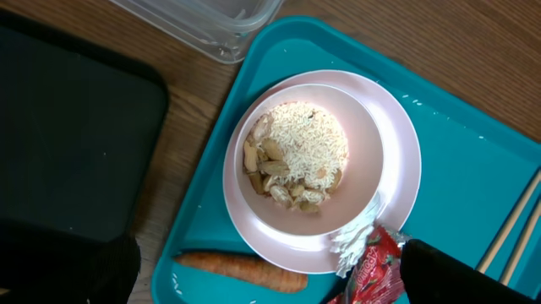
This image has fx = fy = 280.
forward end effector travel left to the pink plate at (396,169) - 166 millimetres
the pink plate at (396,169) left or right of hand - right
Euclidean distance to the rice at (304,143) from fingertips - 152 millimetres
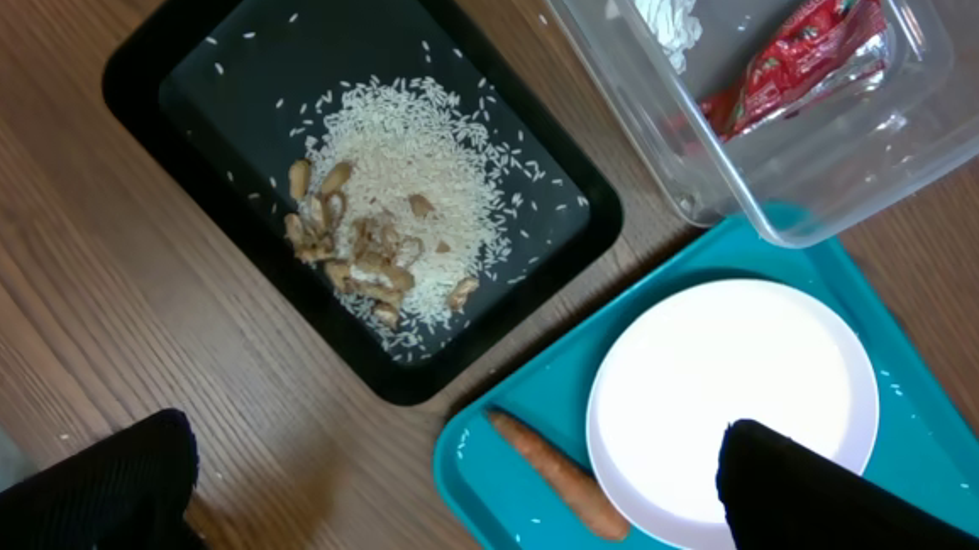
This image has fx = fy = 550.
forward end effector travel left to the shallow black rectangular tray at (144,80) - 275 millimetres
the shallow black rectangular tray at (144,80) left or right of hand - left
